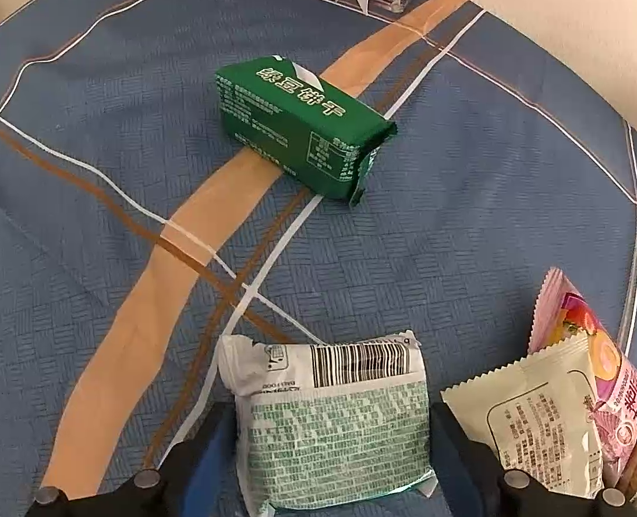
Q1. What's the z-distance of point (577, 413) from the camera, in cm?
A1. 9.9 centimetres.

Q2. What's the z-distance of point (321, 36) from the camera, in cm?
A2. 20.5 centimetres.

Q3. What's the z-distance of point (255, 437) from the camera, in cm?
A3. 9.2 centimetres.

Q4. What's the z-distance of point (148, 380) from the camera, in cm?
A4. 11.4 centimetres.

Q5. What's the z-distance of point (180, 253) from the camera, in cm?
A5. 13.4 centimetres.

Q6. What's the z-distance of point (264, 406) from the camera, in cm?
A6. 9.5 centimetres.

